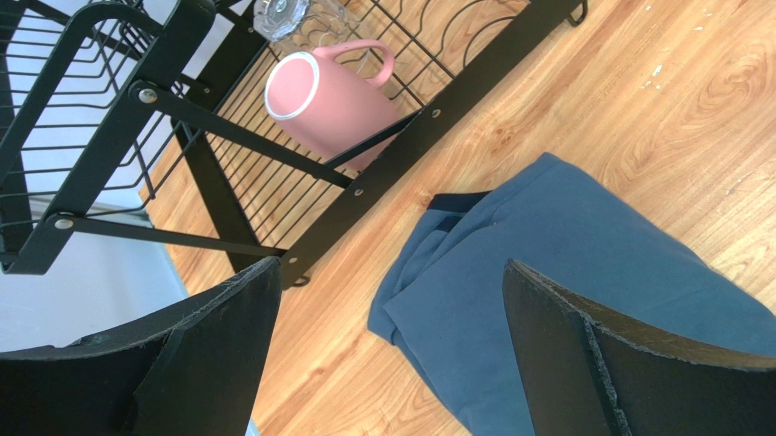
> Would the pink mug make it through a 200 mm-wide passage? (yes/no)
yes
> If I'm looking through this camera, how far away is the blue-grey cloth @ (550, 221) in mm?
284
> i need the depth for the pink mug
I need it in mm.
311
